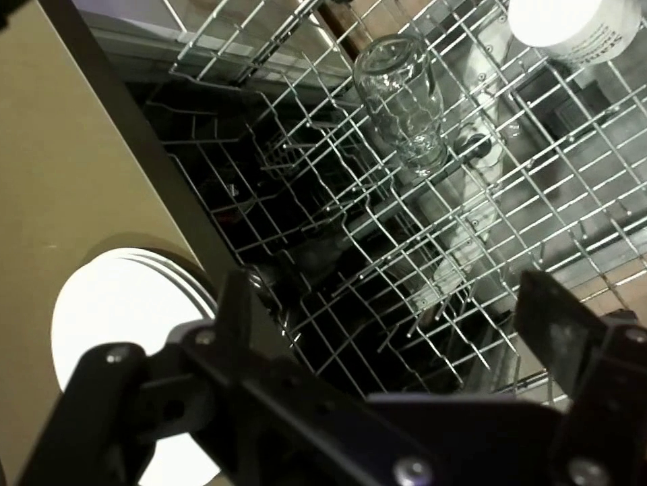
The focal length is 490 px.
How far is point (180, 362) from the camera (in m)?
0.112
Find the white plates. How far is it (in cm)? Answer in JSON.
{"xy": [123, 311], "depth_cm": 40.7}
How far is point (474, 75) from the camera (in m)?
0.593
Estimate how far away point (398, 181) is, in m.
0.623
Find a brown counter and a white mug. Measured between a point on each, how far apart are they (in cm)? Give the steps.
Brown counter: pixel (16, 162), depth ≈ 48.3 cm
White mug: pixel (575, 28), depth ≈ 42.2 cm
Gap across the image ≈ 52.1 cm
Depth gap = 48.3 - 42.2 = 6.1 cm
Distance = √(gap across the image² + depth gap²) = √(52.1² + 6.1²) = 52.5 cm
